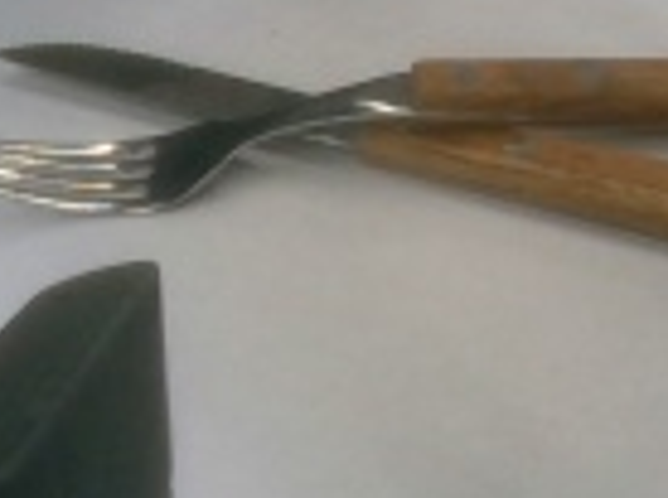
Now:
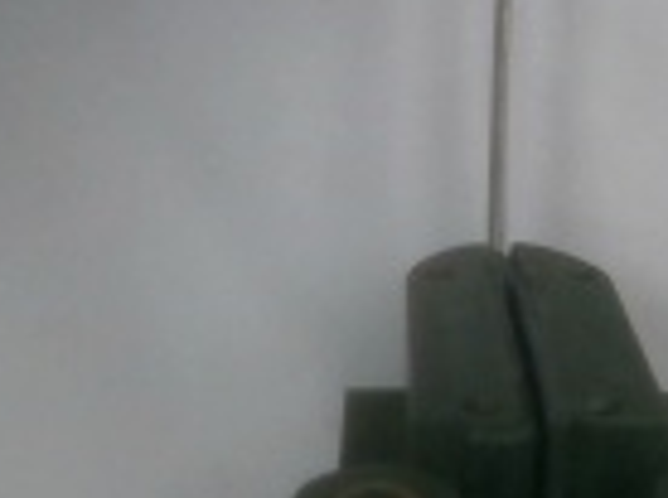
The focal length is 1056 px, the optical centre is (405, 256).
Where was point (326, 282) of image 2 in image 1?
out of view
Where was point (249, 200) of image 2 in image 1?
out of view
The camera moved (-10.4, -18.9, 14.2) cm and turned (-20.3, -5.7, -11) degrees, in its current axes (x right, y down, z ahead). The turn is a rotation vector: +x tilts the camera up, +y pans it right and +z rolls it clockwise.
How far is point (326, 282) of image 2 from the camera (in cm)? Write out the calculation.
In image 1: out of view, so can't triangulate
Depth by eye ≈ 12.4 cm
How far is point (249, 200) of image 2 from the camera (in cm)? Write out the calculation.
In image 1: out of view, so can't triangulate
Depth by eye ≈ 12.9 cm
